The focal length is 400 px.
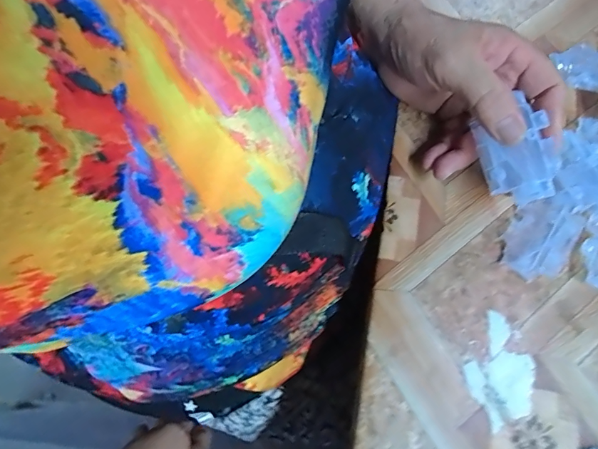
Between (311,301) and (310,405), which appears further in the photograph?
(310,405)

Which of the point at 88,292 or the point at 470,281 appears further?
the point at 470,281

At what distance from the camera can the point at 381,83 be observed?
0.959ft

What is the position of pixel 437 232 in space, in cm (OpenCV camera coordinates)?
(10.4, 0.6, 28.4)

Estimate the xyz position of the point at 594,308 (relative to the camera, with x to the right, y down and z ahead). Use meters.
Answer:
(0.208, 0.059, 0.258)

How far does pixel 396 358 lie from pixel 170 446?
23.9 centimetres

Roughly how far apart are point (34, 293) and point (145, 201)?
43mm

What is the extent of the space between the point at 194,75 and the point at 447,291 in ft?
0.714

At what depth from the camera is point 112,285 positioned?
154 mm

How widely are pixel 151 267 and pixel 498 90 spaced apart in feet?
0.680

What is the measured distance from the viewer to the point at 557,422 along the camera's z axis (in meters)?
0.246

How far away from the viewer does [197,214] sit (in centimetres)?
14.9

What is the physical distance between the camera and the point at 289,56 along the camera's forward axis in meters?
0.171

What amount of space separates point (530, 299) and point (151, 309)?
0.242 metres

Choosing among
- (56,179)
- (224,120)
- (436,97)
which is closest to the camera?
(56,179)

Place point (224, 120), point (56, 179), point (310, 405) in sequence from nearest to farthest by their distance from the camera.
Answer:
1. point (56, 179)
2. point (224, 120)
3. point (310, 405)

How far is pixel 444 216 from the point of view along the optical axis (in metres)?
0.284

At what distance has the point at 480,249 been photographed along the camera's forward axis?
10.89 inches

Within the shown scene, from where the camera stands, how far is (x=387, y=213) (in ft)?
0.951

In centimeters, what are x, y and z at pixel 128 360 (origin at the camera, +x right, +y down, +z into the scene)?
(-10.2, 8.3, 26.5)

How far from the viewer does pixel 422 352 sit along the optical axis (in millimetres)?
265

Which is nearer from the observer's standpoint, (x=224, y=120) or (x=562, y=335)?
(x=224, y=120)

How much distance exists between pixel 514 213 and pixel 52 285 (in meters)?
0.277
